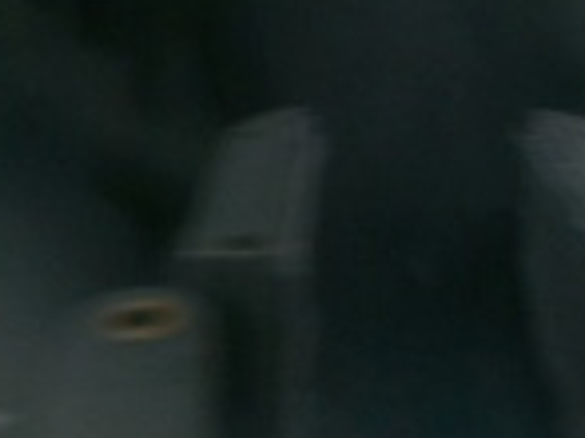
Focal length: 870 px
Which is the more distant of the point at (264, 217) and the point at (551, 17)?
point at (551, 17)

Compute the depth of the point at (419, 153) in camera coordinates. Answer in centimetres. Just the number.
12.8

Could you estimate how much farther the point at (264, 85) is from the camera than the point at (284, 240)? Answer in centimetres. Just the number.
6.6

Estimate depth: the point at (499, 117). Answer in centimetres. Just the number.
13.2

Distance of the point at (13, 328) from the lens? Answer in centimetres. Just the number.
14.0

